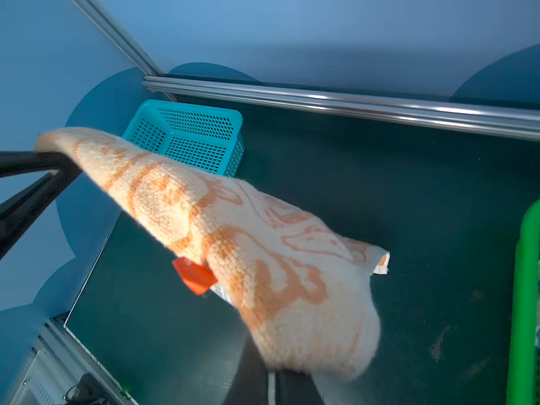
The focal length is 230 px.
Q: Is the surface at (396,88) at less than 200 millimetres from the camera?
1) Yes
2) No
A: 2
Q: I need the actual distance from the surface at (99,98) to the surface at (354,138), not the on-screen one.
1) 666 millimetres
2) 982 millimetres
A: 1
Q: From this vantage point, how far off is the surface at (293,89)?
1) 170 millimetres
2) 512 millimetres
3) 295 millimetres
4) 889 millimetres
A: 2
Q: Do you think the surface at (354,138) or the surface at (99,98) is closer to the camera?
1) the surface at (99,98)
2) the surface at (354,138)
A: 2
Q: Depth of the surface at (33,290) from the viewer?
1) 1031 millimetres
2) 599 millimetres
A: 2
